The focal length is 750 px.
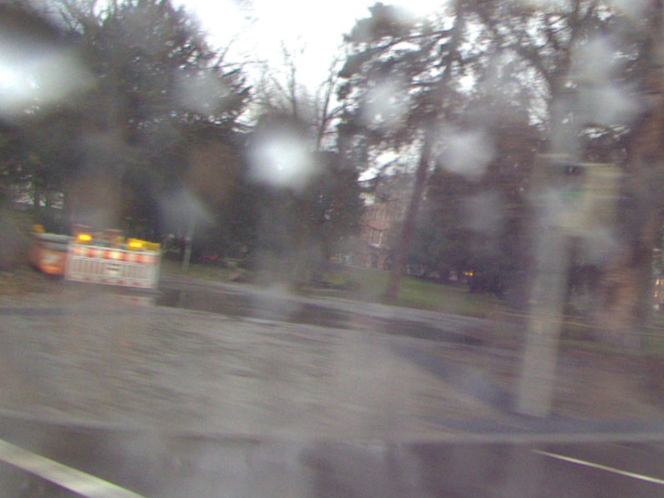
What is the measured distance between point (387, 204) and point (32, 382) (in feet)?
158

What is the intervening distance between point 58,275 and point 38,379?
13.7 m

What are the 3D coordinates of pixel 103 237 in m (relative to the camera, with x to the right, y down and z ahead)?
(-5.99, -0.25, 21.87)

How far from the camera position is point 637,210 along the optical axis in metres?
22.0

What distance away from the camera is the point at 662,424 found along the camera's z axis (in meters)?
9.26

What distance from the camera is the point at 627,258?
22245mm

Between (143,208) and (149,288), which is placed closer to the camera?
(149,288)

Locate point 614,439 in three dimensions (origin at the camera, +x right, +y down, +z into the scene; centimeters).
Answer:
(324, 211, 813)

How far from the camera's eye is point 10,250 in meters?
18.5

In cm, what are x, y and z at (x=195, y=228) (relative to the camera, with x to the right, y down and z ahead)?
(-854, -119, 5141)

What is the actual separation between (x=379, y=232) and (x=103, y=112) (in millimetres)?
18997

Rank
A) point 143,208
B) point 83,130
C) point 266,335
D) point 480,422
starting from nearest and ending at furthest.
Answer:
point 480,422, point 266,335, point 83,130, point 143,208

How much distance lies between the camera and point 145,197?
48.8m

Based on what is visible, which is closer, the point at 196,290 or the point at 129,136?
the point at 196,290

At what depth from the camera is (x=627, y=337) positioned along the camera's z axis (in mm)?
22181

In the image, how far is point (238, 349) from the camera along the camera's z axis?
12.5m

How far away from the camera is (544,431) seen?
318 inches

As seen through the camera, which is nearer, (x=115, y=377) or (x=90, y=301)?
(x=115, y=377)

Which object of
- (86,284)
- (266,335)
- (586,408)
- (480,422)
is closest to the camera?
(480,422)

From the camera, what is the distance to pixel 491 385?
11.3m

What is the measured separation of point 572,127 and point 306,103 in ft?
83.2

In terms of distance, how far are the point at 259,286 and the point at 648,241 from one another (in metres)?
20.6

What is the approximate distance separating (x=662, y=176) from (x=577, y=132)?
47.5 ft
